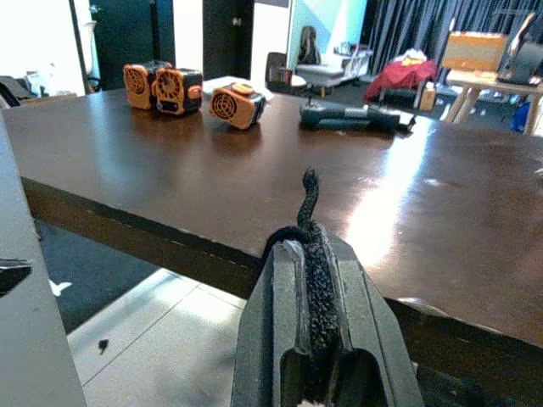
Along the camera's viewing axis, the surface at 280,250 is 93 mm out.
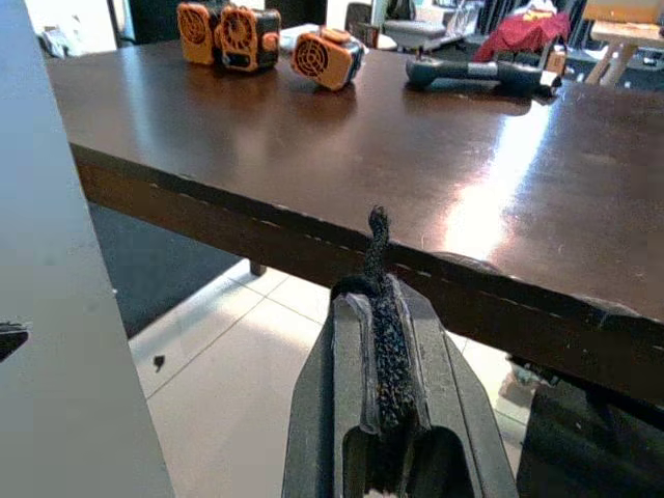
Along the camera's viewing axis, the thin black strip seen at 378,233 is 124 mm out.
